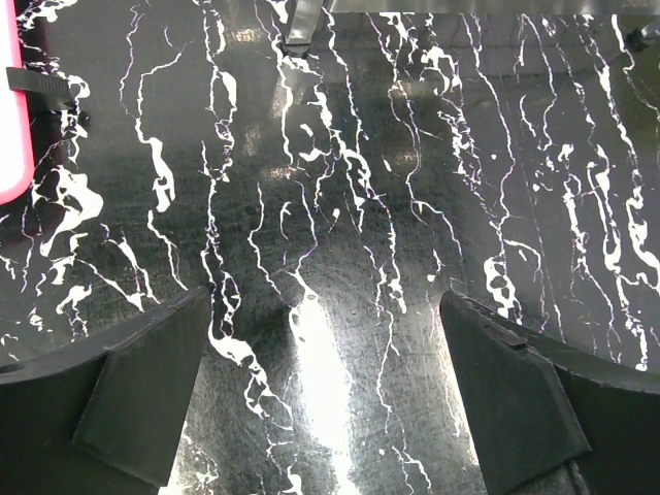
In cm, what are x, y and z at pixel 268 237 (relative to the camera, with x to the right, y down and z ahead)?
(-4.5, -1.0, 28.7)

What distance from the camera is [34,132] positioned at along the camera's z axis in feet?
0.842

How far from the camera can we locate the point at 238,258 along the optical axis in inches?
10.99

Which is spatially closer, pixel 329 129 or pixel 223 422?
pixel 223 422

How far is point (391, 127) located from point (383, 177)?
0.044 meters

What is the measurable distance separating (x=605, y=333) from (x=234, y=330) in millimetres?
320

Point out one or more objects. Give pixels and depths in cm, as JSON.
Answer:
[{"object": "black marbled mat", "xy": [340, 206], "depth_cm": 30.5}]

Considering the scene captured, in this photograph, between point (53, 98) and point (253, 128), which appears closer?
point (53, 98)

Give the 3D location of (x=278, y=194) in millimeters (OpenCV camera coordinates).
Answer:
(-38, -41, 294)

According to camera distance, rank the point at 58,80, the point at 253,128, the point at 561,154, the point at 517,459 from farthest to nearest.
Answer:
the point at 561,154
the point at 253,128
the point at 58,80
the point at 517,459

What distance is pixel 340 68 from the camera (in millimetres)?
323

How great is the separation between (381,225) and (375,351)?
0.095 meters

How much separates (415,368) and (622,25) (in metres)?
0.422

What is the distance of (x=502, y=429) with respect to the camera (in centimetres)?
10.0

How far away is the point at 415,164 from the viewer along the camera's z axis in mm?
327

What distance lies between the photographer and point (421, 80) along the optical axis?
341 mm

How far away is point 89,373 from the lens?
0.075 m

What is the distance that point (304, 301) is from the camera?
287 mm
